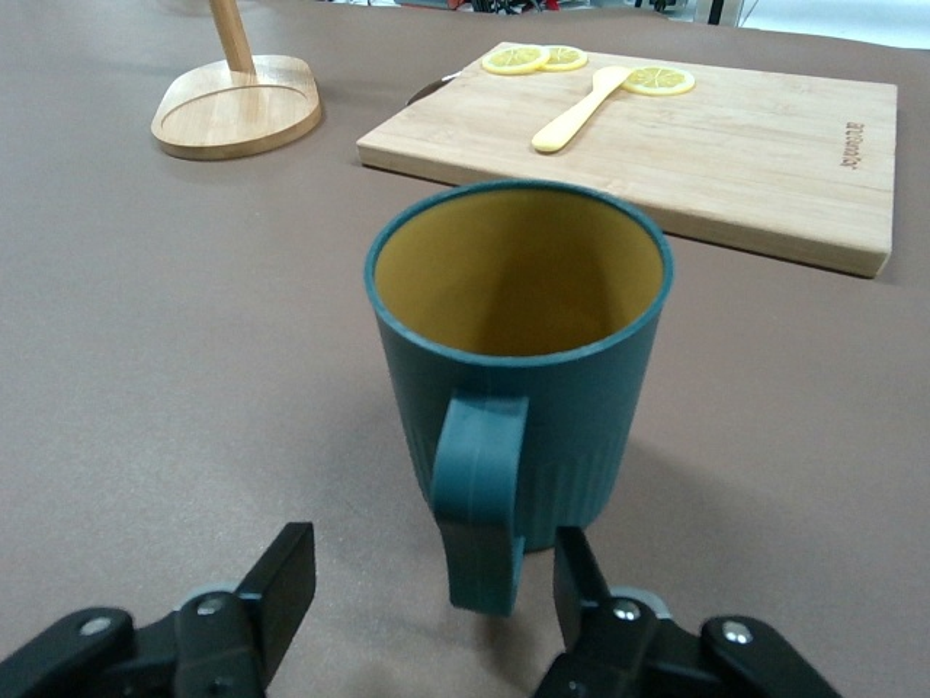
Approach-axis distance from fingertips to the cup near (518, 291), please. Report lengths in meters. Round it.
Approx. 0.04 m.

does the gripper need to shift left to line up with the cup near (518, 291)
No.

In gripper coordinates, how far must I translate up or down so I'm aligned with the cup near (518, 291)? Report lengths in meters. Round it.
Up 0.08 m.

